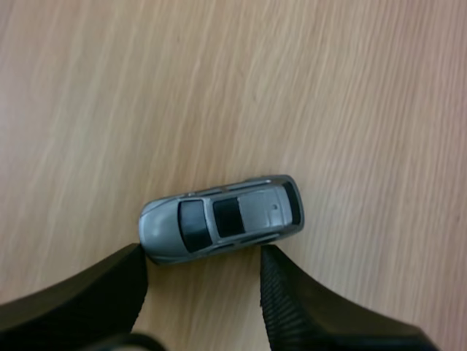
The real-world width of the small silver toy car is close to 25 millimetres.
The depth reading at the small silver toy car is 107 millimetres.
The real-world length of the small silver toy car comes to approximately 65 millimetres.
